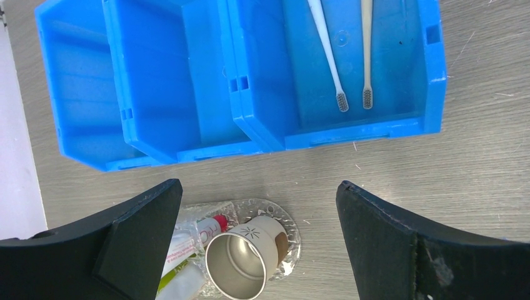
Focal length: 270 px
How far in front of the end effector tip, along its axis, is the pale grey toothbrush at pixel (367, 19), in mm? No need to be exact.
205mm
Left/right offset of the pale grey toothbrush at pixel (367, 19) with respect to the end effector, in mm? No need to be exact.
114mm right
